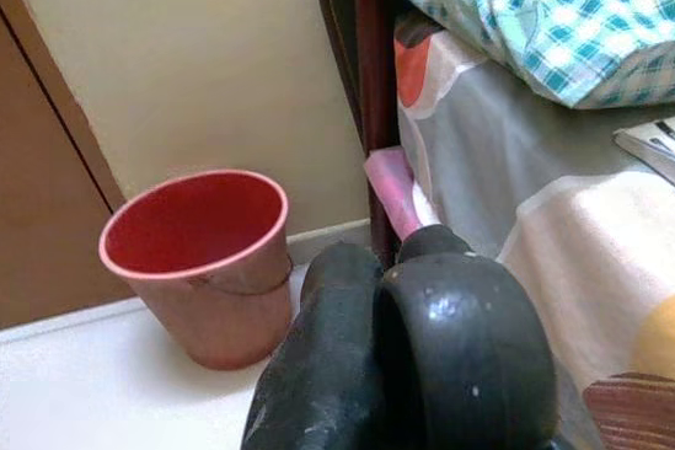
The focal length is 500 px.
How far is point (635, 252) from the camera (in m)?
0.325
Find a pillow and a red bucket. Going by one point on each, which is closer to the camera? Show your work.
Pillow: at (603, 27), depth ~ 33.8 cm
Red bucket: at (207, 279), depth ~ 73.0 cm
Comparison: 33.8 < 73.0
Closer: pillow
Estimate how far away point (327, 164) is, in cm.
94.8
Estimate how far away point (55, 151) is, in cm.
82.2
